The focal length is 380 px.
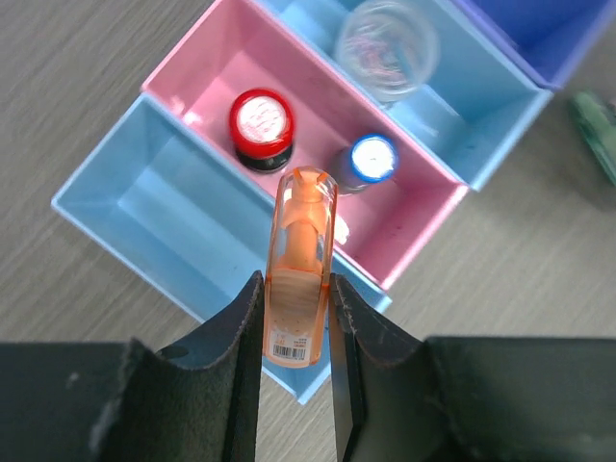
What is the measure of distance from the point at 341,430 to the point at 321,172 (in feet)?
0.260

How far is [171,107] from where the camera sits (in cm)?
23.3

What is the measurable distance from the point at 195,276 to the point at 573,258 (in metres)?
0.292

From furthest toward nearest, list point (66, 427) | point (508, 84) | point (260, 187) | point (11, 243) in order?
1. point (11, 243)
2. point (508, 84)
3. point (260, 187)
4. point (66, 427)

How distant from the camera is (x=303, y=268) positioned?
0.138m

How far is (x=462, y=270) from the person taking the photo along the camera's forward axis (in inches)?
11.40

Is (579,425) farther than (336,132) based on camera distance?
No

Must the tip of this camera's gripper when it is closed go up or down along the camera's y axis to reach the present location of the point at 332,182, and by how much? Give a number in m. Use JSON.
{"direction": "up", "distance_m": 0.036}

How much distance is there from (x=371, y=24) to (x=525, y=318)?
0.246m

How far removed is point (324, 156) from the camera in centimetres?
27.2

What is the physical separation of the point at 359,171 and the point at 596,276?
237 millimetres

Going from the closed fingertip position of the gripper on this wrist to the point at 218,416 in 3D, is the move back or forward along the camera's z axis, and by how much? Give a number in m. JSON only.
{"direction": "back", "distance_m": 0.093}

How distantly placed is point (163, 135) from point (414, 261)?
197 mm

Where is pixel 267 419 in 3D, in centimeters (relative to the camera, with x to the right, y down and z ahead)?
(-3.0, 13.5, 27.2)

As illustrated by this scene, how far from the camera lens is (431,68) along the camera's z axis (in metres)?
0.227

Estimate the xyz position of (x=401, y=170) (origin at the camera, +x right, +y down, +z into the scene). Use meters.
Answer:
(0.061, -0.041, 0.248)

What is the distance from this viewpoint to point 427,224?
20.8 centimetres

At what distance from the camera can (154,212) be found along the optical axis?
258mm

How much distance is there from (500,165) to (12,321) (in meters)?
0.367

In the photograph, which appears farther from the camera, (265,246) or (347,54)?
(265,246)

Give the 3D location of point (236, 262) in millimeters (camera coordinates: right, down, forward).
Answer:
(-51, 20, 265)

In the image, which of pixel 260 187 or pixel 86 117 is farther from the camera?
pixel 86 117

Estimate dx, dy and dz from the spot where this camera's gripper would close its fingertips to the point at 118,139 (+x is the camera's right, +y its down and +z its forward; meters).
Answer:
(-0.096, -0.067, 0.047)

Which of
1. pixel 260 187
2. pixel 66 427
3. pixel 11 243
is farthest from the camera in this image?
pixel 11 243

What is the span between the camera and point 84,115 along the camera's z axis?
0.254 m

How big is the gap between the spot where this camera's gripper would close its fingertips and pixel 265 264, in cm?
12.1

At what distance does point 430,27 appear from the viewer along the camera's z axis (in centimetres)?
22.7
